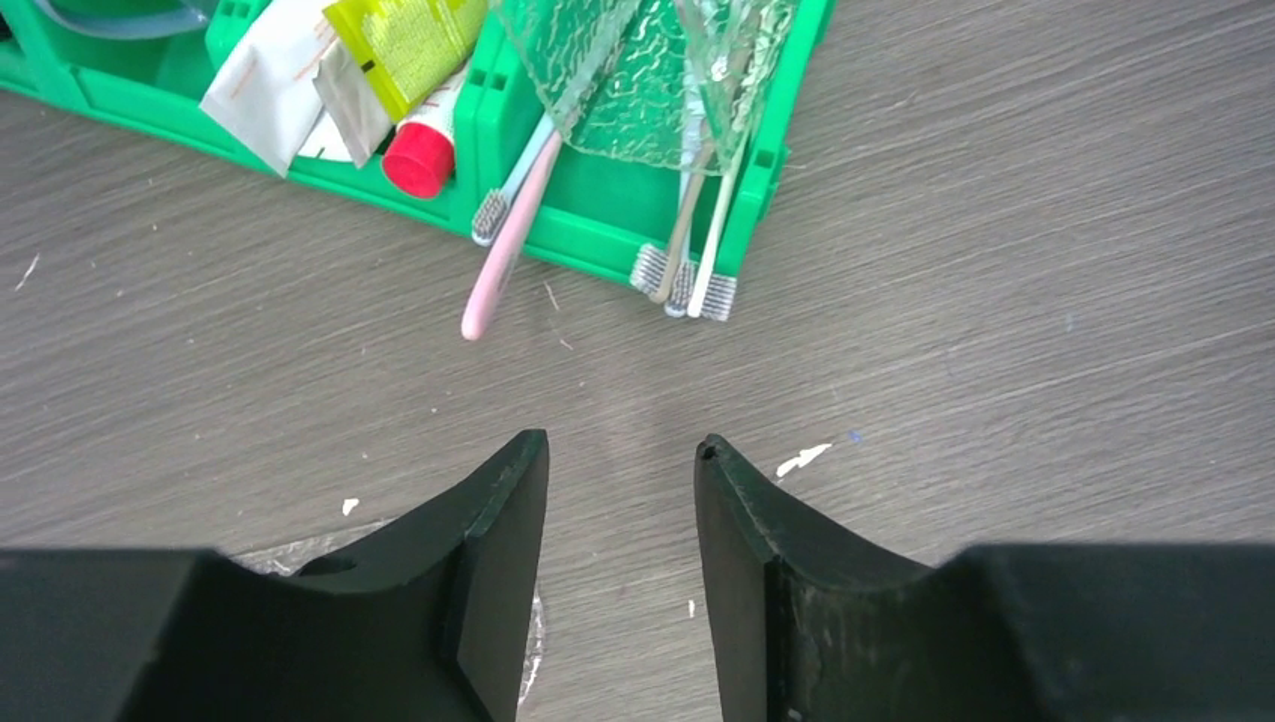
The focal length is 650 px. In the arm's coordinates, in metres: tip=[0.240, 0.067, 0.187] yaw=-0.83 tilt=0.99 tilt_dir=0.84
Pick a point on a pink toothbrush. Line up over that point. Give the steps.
Pink toothbrush: pixel (507, 247)
Spot straight below the gripper: (671, 444)
Gap right in the image ≈ -0.063 m
Gap up in the image ≈ 0.081 m
Image right, in the arm's axes = (cos(yaw), sin(yaw)) = (cos(-0.83), sin(-0.83)) = (0.675, -0.738)
Image up, in the arm's axes = (-sin(yaw), cos(yaw)) = (0.738, 0.675)
Move = gap right × image right + gap up × image up = -0.063 × (0.675, -0.738) + 0.081 × (0.738, 0.675) = (0.017, 0.101) m
Target = tip + move = (0.240, 0.067) + (0.017, 0.101) = (0.257, 0.168) m
Length of the move = √(0.017² + 0.101²) = 0.102 m
Lined up to begin with (within 0.02 m)? 0.102 ≥ 0.02, so no
